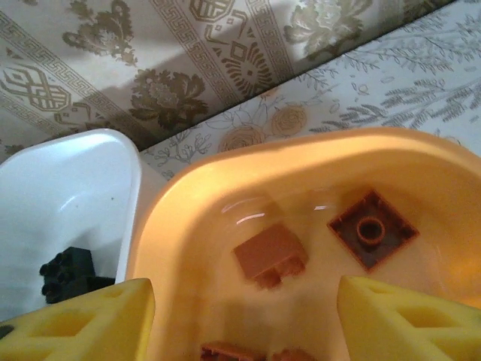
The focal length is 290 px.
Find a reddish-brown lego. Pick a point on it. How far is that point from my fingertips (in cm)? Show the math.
Where the fingertips would meet: at (246, 292), depth ≈ 9.3 cm
Reddish-brown lego: at (274, 255), depth ≈ 15.5 cm
Forward = object depth - fingertip depth = 15.5 - 9.3 = 6.2 cm
Right of the fingertips ≈ 1.6 cm
Down from the fingertips ≈ 0.4 cm
Distance = √(forward² + right² + down²) = √(6.2² + 1.6² + 0.4²) = 6.4 cm
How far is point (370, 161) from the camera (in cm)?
13.6
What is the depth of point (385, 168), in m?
0.14
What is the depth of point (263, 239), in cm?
16.1
